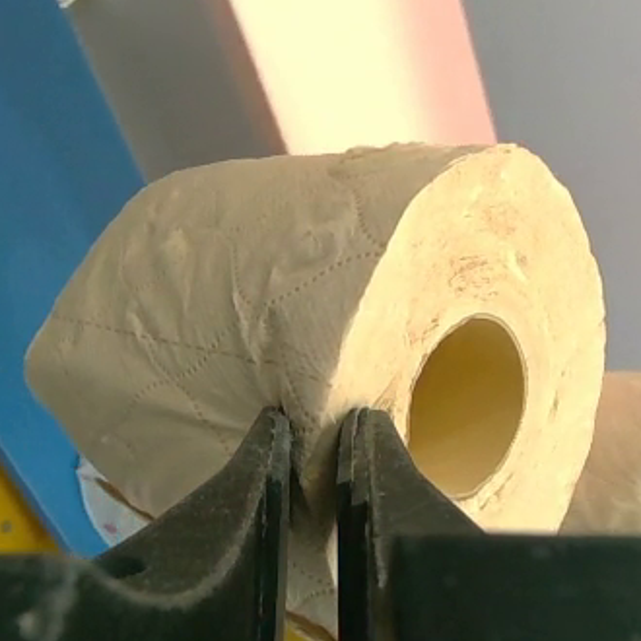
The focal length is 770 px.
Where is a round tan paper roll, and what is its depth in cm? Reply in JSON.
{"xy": [414, 282], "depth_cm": 14.5}
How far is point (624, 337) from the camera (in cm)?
62.5
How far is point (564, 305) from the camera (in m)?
0.188
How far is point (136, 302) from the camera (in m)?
0.162
